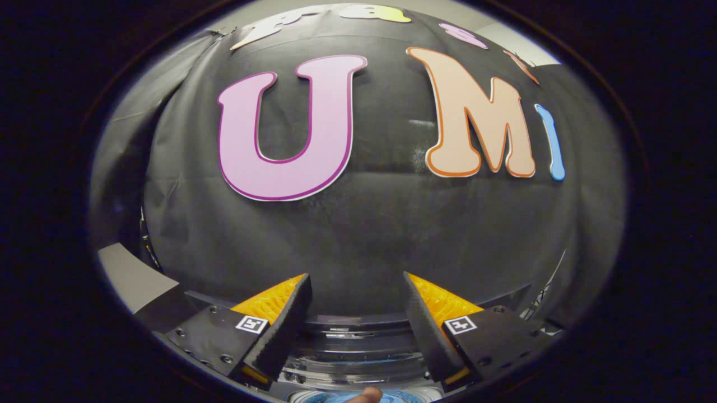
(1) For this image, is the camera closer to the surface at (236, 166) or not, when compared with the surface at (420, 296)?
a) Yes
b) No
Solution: b)
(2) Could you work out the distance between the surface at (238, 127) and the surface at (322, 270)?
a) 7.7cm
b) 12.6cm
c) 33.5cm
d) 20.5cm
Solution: c)
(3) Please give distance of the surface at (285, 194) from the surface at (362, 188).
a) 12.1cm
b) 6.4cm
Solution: a)
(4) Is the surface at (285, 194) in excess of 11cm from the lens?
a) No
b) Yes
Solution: b)
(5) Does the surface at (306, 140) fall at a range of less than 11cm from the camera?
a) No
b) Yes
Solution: a)
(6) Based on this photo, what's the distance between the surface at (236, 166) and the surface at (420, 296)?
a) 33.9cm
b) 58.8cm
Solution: a)
